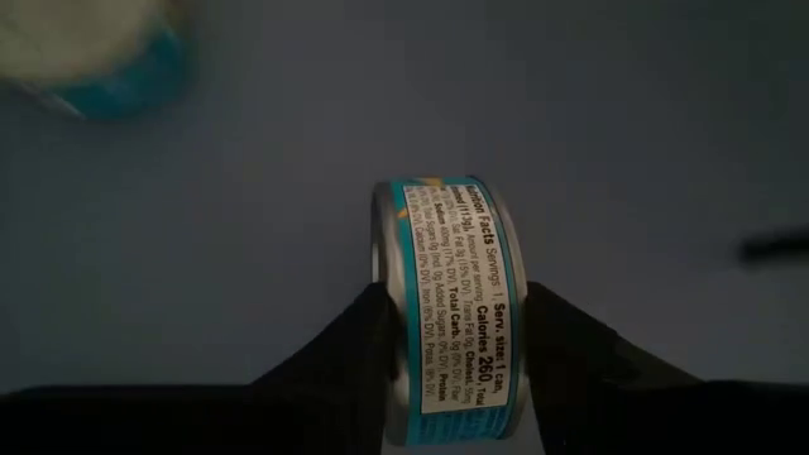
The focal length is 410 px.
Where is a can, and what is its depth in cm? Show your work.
Position in the image: (445, 247)
Endpoints: (399, 313), (524, 302)
Span in the image = sqrt((524 - 399)**2 + (313 - 302)**2) = 125 px
Physical span ~ 2.8 cm
Distance from the camera = focal length * physical span / span in the image = 410 * 2.8 / 125 = 9.2 cm
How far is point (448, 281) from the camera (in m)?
0.095
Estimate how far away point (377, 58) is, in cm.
22.1
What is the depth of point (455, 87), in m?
0.222
